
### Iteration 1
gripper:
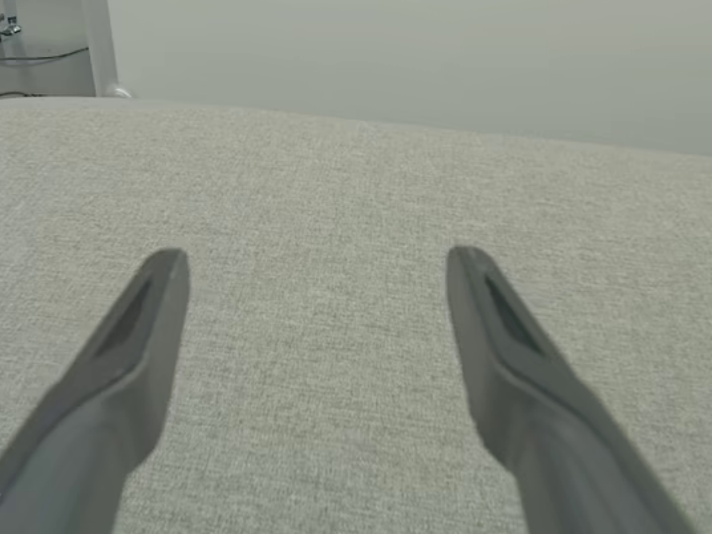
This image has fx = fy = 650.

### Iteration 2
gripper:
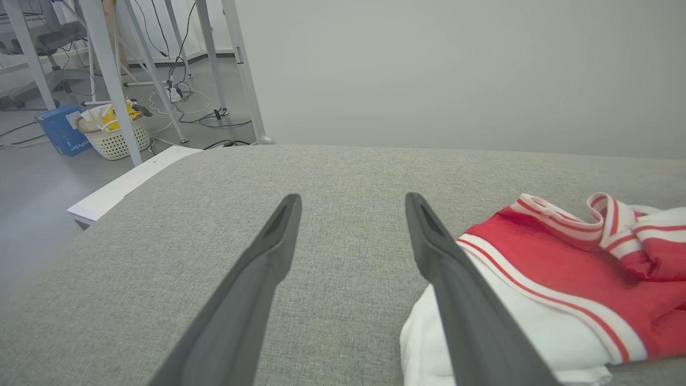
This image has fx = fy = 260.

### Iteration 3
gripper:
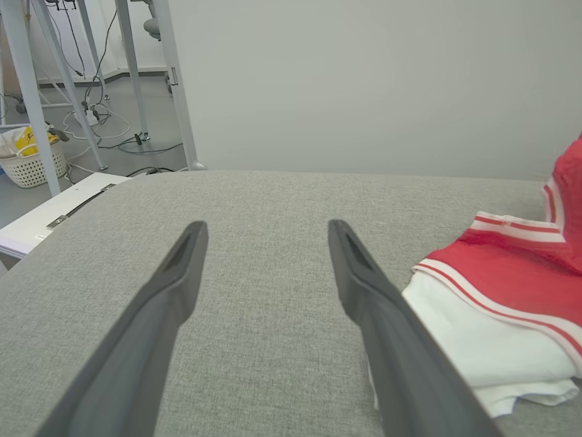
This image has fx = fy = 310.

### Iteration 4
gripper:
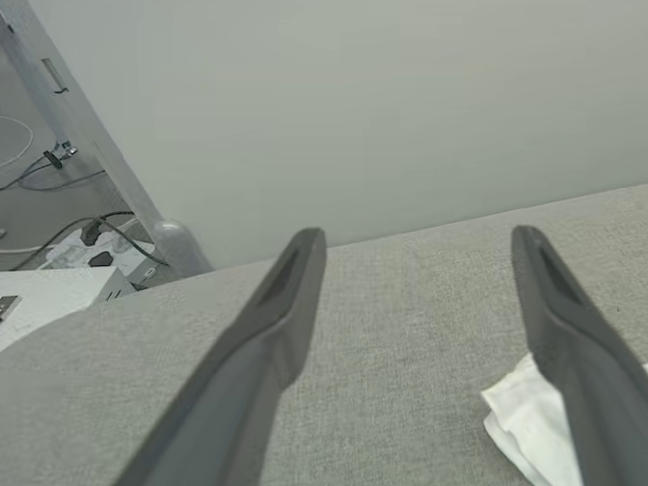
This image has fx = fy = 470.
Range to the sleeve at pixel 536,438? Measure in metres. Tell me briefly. 0.185 m, roughly.
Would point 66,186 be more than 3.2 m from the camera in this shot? no
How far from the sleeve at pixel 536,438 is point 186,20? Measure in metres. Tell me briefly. About 0.428 m.
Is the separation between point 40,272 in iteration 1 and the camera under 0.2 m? no
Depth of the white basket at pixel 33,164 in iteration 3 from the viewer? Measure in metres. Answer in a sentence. It's about 1.069 m away.
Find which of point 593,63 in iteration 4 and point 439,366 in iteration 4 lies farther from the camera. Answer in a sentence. Point 593,63 in iteration 4 is deeper.
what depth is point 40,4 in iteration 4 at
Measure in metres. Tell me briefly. Roughly 0.432 m.
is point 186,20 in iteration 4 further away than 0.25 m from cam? yes
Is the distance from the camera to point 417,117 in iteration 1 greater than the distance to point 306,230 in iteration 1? yes
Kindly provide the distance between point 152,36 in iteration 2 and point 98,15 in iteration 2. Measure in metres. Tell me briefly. Just about 1.952 m.
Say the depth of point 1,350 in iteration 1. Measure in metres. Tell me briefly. Approximately 0.234 m.
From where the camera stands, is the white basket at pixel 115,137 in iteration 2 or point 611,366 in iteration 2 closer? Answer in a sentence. It looks like point 611,366 in iteration 2 is nearer.
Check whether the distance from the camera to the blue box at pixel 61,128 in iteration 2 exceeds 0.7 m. yes
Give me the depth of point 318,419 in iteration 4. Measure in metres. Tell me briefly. Somewhere near 0.231 m.
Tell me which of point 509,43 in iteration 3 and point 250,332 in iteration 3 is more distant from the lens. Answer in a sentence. Point 509,43 in iteration 3 lies farther out.
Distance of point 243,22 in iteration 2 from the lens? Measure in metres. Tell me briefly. 0.522 m or so.
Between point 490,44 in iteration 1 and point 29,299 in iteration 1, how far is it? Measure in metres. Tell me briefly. About 0.488 m apart.
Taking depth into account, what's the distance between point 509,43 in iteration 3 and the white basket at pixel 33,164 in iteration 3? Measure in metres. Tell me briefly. Somewhere around 1.479 m.
